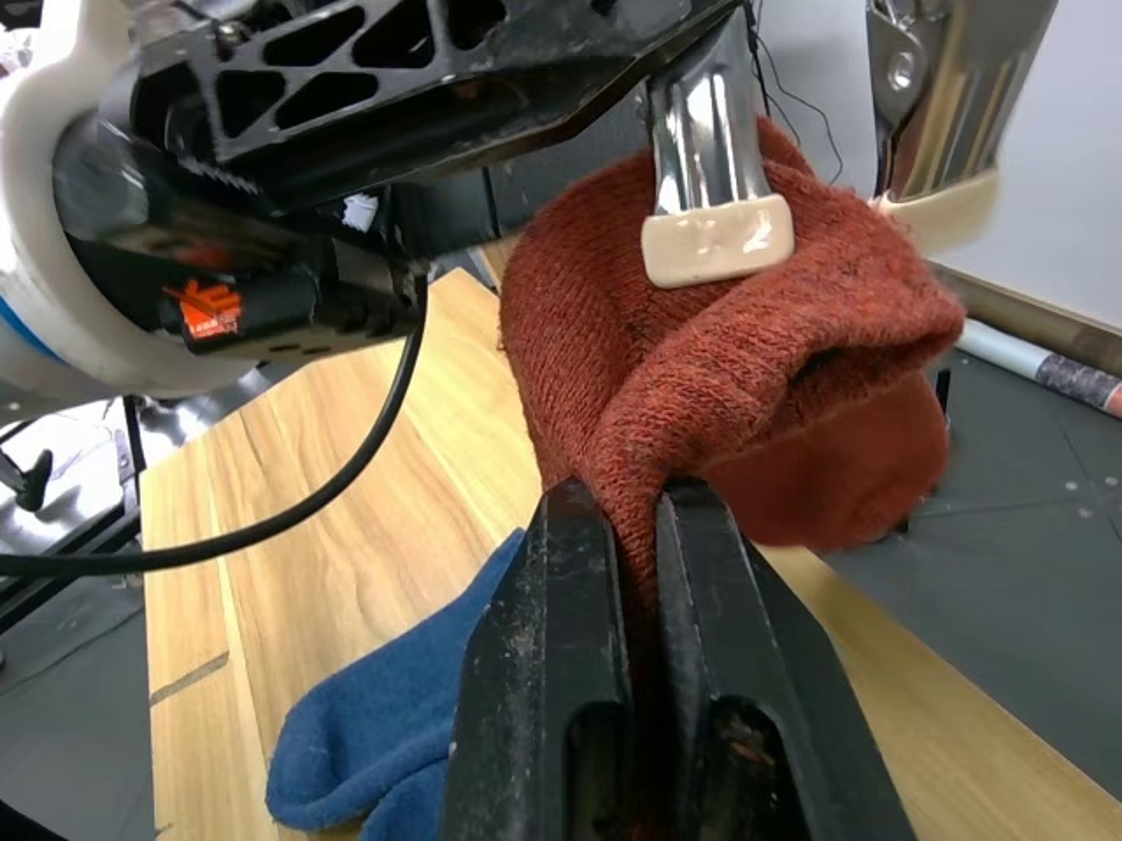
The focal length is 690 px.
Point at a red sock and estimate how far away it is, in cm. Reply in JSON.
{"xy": [737, 377], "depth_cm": 8.4}
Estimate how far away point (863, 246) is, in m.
0.093
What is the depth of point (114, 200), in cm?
8.3
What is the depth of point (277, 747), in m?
0.290
